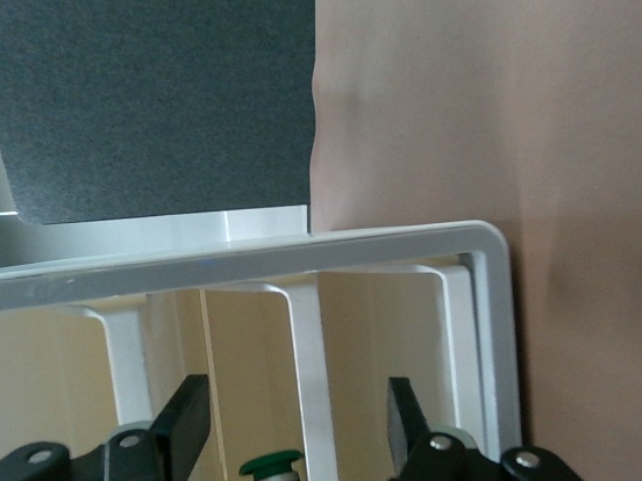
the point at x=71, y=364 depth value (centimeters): 24.5
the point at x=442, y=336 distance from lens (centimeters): 20.0
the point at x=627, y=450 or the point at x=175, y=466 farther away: point at x=627, y=450
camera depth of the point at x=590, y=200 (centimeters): 15.1
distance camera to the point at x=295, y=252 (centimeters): 16.3
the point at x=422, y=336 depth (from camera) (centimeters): 22.3
